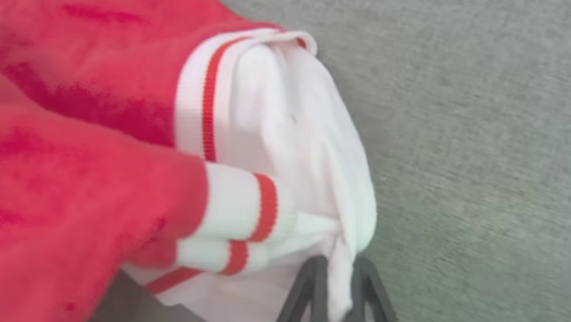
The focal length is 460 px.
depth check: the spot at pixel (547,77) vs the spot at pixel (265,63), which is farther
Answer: The spot at pixel (547,77).
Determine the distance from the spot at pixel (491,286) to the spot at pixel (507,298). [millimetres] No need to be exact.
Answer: ~6 mm.
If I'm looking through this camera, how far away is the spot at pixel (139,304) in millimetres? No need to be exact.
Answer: ~149 mm.
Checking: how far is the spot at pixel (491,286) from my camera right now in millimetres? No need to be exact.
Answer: ~133 mm.
